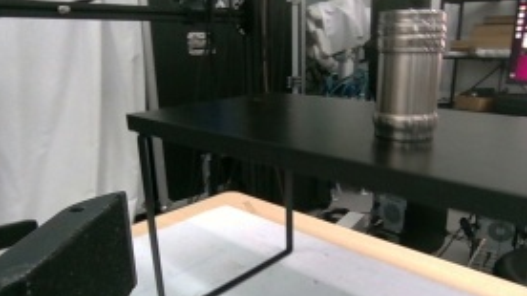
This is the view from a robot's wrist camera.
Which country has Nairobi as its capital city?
Kenya

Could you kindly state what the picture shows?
The picture shows a silver-coloured cylinder standing on a black platform in a cluttered indoor workspace.

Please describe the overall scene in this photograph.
The photograph shows an indoor workspace with a black raised shelf standing over a light-coloured work surface. A shiny cylindrical metal object rests on the shelf, and part of a dark gripper is visible at the lower left. Pale curtain-like material, cables and assorted equipment fill the background.

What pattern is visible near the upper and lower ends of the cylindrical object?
Raised horizontal ridges encircle it near both ends.

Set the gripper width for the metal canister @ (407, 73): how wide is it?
3.7 cm

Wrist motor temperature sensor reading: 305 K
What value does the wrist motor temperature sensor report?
305 K

